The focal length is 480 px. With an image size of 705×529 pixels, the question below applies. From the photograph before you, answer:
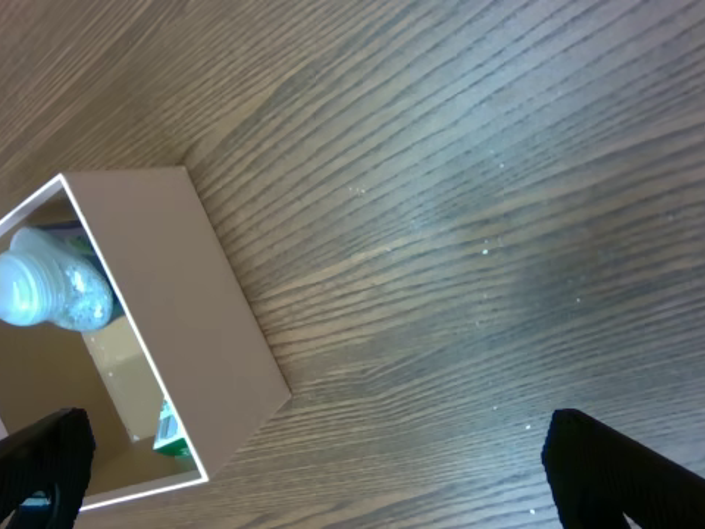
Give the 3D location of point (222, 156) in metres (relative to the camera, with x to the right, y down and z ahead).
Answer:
(-0.091, -0.076, 0.327)

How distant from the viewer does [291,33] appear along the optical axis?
0.959ft

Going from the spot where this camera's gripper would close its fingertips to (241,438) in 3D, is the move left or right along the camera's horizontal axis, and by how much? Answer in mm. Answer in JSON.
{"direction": "left", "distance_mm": 59}

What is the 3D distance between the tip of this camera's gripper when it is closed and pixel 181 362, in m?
0.193

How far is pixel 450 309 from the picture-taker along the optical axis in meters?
0.295

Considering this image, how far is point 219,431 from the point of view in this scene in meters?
0.269

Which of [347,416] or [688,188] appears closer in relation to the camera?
[688,188]

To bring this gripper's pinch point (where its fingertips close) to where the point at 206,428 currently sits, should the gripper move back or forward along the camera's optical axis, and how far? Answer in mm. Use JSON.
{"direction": "forward", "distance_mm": 168}

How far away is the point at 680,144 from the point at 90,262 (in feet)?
1.029

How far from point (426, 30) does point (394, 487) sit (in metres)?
0.293

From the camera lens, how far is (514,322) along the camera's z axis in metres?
0.284

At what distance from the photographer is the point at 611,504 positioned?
8.0 cm

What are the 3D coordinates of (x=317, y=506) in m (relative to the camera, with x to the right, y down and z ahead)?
(-0.027, 0.184, 0.361)

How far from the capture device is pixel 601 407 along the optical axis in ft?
0.911

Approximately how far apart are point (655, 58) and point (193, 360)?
0.285 metres

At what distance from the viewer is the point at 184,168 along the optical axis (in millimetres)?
338

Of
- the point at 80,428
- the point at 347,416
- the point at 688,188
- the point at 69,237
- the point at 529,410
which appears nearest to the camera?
the point at 80,428

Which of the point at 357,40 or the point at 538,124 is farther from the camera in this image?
the point at 357,40

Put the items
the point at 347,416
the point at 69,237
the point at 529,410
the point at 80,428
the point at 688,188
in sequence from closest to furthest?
the point at 80,428
the point at 688,188
the point at 69,237
the point at 529,410
the point at 347,416

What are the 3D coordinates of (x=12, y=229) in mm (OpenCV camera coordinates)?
(-221, -22, 290)

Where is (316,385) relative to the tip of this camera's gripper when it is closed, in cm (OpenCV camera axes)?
(-1.8, 5.2, 24.5)

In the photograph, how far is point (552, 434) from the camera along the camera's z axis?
96 millimetres

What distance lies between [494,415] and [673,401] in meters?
0.092

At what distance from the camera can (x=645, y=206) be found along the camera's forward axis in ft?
0.822

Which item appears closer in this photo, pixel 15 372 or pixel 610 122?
pixel 610 122

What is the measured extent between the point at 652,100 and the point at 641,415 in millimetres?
164

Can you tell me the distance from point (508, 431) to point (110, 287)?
25.3 centimetres
